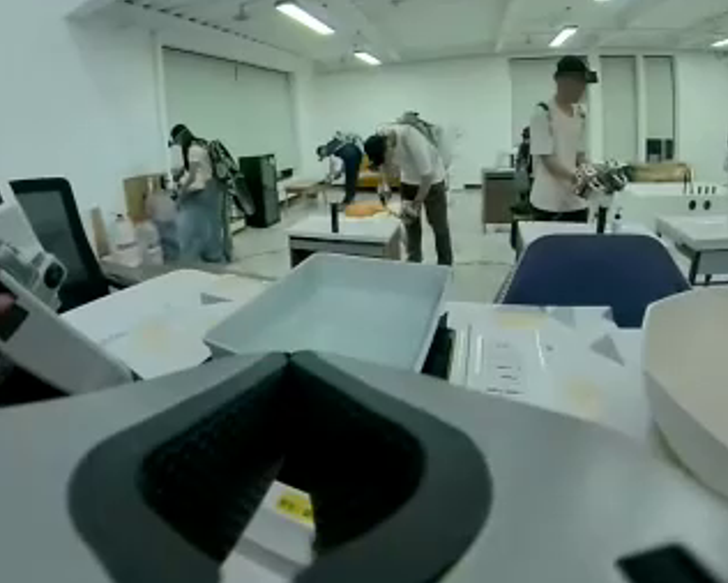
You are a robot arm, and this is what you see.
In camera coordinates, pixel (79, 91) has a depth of 2.1 m.
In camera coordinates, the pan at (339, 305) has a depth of 0.4 m.
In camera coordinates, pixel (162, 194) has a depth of 2.9 m.
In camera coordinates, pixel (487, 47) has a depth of 4.2 m.
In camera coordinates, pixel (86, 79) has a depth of 2.1 m.
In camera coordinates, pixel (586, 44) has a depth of 3.9 m.
